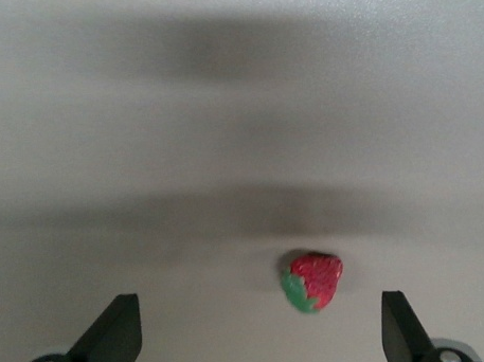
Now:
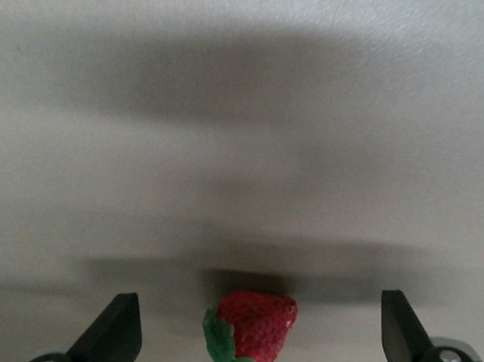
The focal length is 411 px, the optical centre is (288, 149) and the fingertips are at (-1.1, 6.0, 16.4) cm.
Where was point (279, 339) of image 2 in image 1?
[333, 286]
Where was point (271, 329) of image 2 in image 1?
[327, 280]
